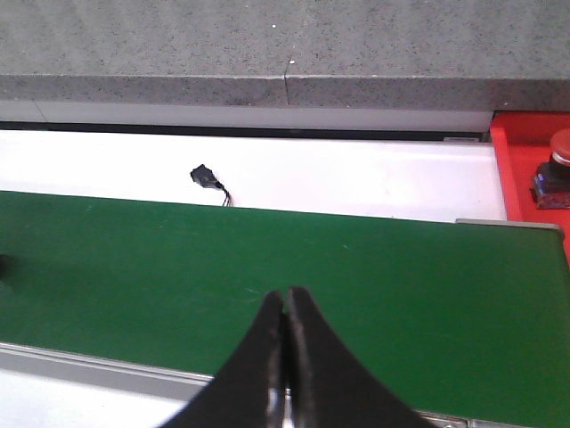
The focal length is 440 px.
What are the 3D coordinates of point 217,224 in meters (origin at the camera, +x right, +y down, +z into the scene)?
(-0.057, 0.018, 0.384)

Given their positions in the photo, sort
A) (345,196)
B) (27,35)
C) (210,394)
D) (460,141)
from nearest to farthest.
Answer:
(210,394), (345,196), (460,141), (27,35)

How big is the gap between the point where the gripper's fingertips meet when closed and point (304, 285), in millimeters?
222

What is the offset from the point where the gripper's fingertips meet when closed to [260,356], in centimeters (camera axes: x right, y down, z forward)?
(-0.7, -0.4, -3.6)

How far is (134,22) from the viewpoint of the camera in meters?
0.598

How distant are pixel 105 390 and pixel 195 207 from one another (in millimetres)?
170

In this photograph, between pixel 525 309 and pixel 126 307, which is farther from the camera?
pixel 126 307

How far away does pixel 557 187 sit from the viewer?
40.7cm

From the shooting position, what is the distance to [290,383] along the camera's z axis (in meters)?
0.091

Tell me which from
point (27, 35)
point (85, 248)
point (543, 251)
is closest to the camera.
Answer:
point (543, 251)

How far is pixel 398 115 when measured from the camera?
507 mm

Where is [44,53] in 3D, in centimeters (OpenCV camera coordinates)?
(-30.8, -19.3, 57.2)

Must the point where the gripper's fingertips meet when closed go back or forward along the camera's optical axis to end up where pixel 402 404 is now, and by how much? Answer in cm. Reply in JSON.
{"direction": "back", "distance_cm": 5.1}

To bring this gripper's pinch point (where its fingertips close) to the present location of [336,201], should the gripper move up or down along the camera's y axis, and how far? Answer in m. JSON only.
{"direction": "up", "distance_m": 0.035}

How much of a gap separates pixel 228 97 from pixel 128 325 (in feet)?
0.929

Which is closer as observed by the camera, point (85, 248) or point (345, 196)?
point (85, 248)

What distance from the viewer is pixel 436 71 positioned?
0.446m

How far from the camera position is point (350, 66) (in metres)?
0.471

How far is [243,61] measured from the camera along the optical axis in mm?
503

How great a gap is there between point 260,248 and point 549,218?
0.924 ft

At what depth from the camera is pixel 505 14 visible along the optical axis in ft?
1.638

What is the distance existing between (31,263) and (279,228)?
0.216m

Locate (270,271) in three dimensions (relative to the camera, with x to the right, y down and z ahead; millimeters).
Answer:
(-10, 54, 348)

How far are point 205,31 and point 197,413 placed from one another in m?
0.558

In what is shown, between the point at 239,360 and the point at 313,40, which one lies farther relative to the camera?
the point at 313,40

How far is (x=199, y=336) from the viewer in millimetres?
320

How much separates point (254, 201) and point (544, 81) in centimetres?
31.1
